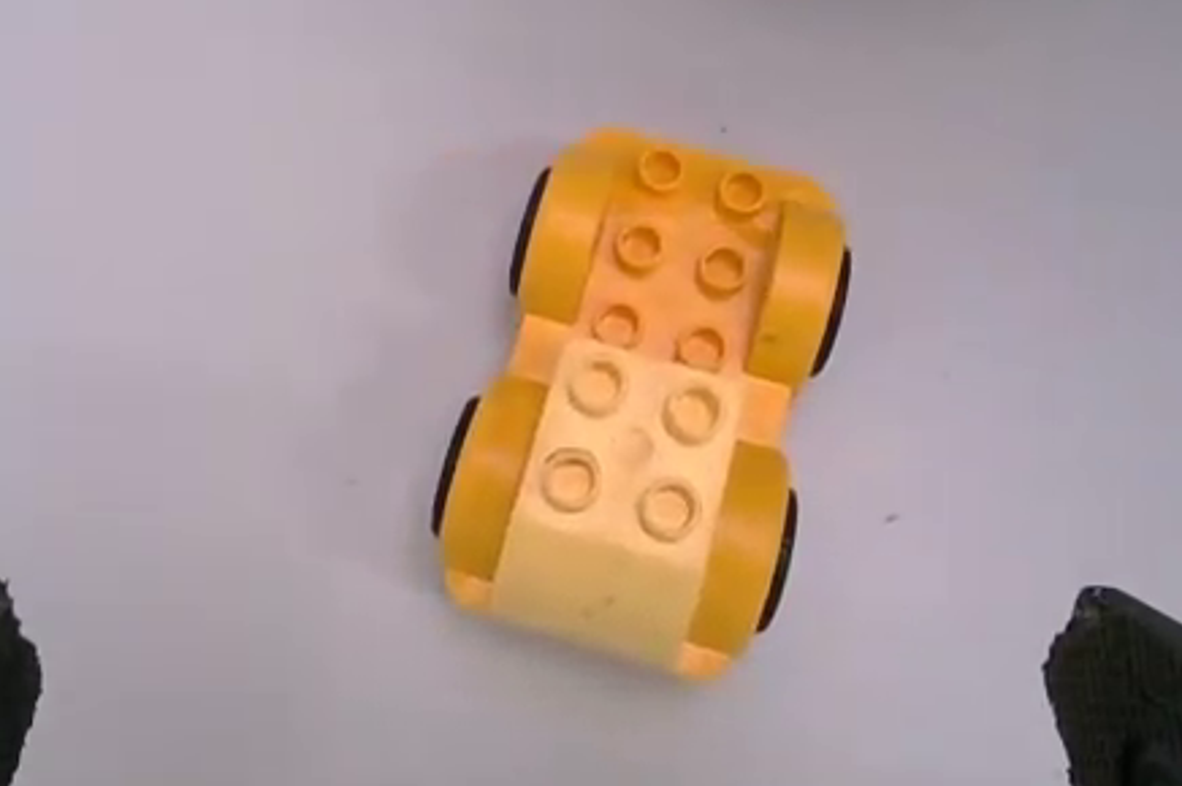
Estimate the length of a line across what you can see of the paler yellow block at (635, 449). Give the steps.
Actual size ≈ 9.3 cm
Edges: (580, 642), (719, 157)
Size in pixels = √((719 - 580)² + (642 - 157)²) = 505 px
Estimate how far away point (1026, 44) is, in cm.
23.7
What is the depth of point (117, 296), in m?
0.221
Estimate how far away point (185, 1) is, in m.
0.245
